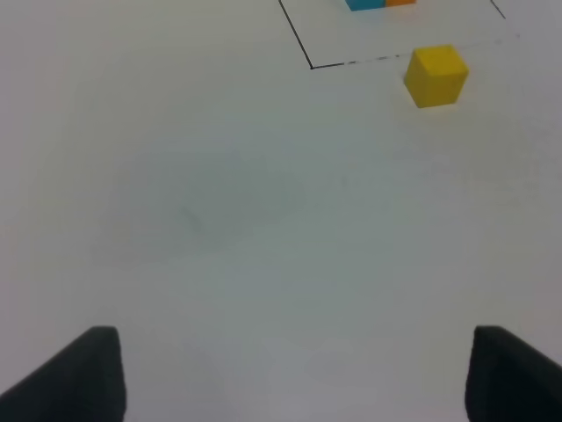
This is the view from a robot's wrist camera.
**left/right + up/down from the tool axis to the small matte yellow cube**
right 5.3 inches, up 0.2 inches

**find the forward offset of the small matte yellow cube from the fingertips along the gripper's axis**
15.4 inches

